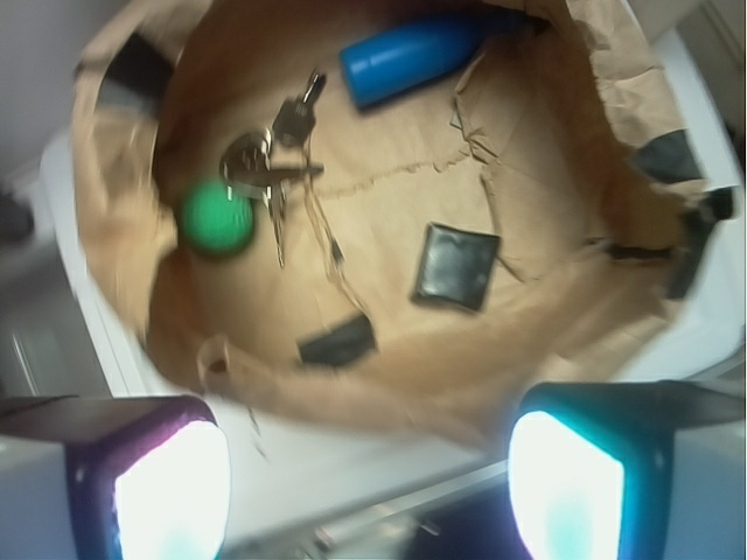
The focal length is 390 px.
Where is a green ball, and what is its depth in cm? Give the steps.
Position in the image: (216, 224)
Endpoints: (185, 199), (247, 242)
Apparent span = √((247 − 185)² + (242 − 199)²) = 75 px
True span ≈ 4.2 cm
Distance from the camera = focal length × true span / apparent span = 390 × 4.2 / 75 = 21.8 cm
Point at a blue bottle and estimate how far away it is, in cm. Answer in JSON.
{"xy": [413, 53], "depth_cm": 22.3}
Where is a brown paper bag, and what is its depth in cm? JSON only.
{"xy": [558, 102], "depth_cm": 23.4}
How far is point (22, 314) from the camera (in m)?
0.292
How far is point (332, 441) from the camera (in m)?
0.251
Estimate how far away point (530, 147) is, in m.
0.242
